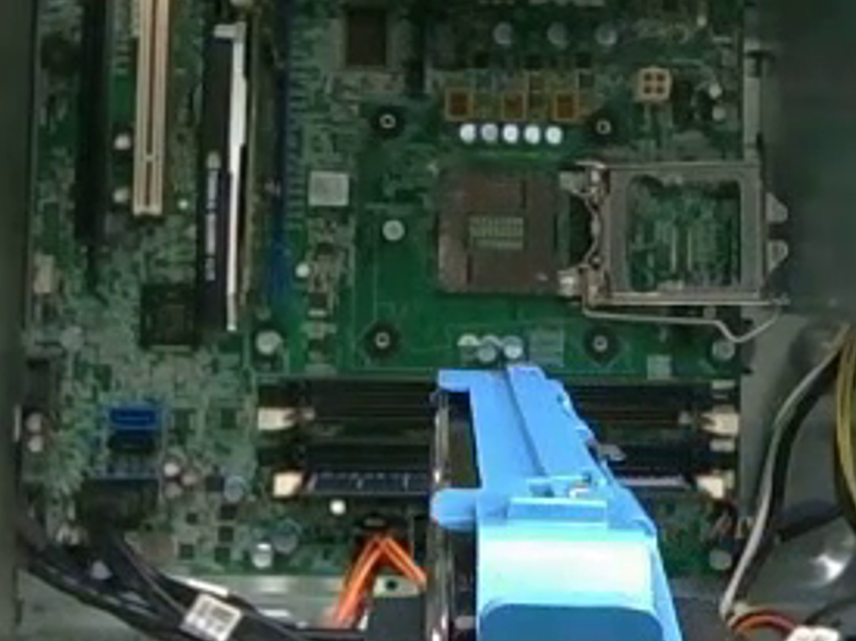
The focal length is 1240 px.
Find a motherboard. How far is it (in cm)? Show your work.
Pixel: (356, 150)
Endpoints: (31, 198), (771, 228)
Apparent size = √((771 - 31)² + (228 - 198)²) = 741 px
True size ≈ 24.7 cm
Depth = focal length · true size / apparent size = 1240 · 24.7 / 741 = 41.3 cm
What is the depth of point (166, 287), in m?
0.417
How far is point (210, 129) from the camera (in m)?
0.353
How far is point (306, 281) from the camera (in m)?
0.420
